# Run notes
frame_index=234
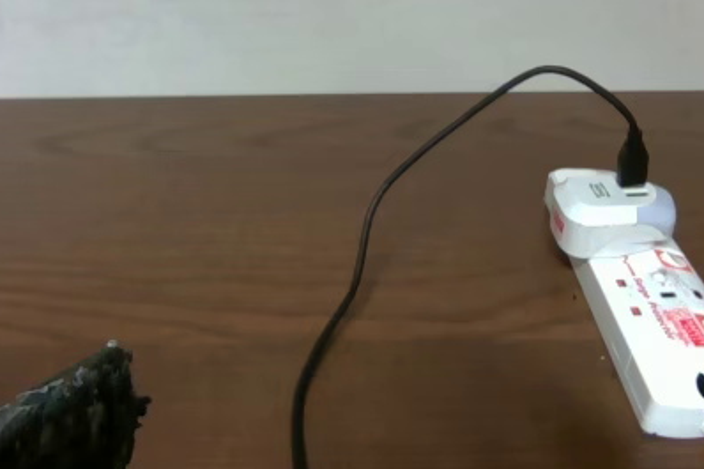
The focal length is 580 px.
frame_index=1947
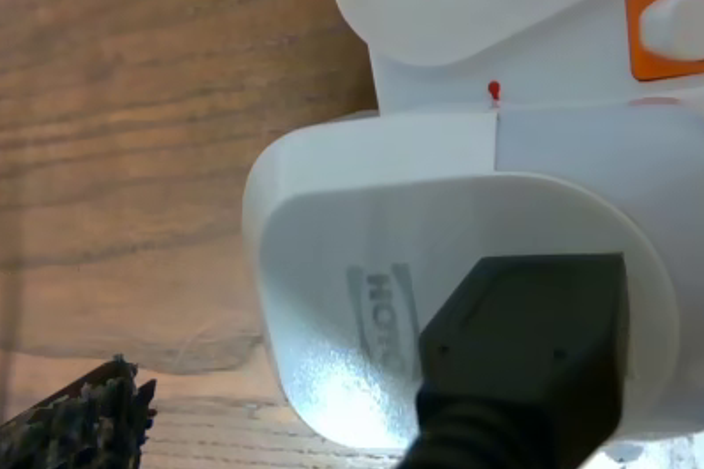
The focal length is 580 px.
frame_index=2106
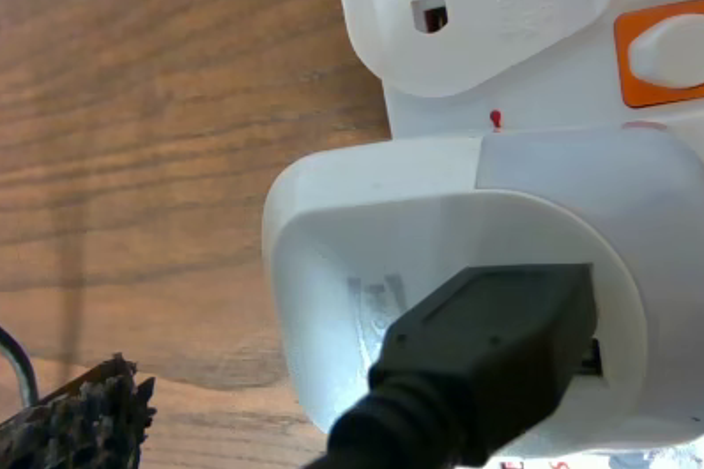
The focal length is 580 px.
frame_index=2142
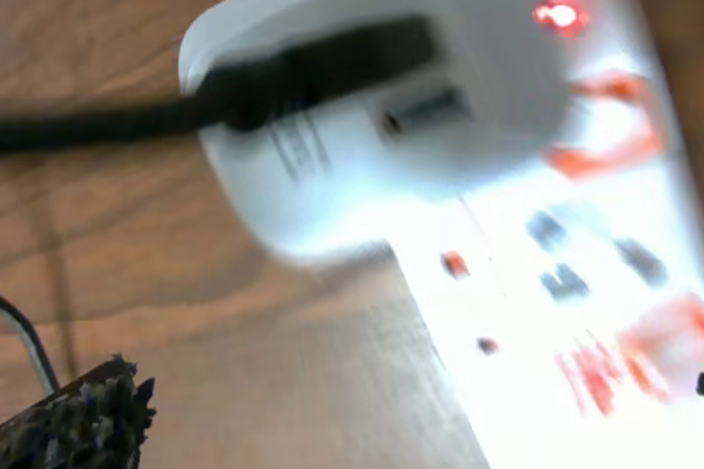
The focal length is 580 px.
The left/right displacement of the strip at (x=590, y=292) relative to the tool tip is 4.0 centimeters right.
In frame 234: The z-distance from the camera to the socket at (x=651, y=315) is 29.6 centimeters.
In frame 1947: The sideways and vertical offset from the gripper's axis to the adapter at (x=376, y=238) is 0.3 centimeters left and 3.6 centimeters up.
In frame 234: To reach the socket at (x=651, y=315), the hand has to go right.
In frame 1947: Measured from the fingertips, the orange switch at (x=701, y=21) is 7.4 centimeters away.
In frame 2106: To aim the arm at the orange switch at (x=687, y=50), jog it 4.4 centimeters right and 5.3 centimeters up.
